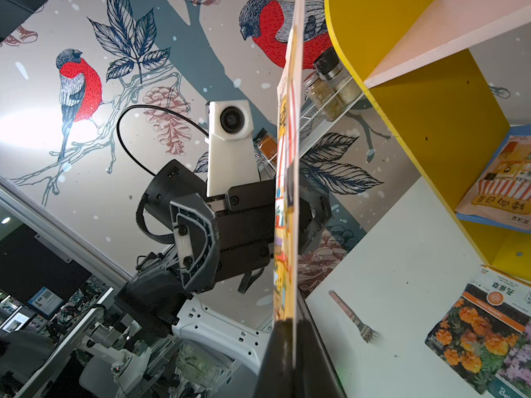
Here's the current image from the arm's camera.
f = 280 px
Question: Okay, and how long is the marigold packet seen at (x=478, y=331)? Reply in plain English.
Answer: 0.173 m or so.

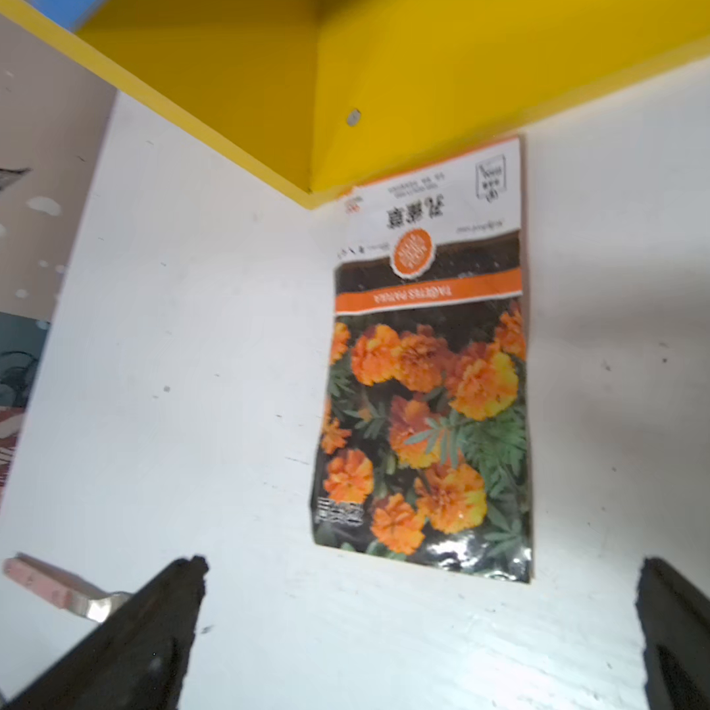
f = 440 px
Question: Okay, and how long is the bag seen at (x=422, y=454)? Reply in plain English.
Answer: 0.171 m or so.

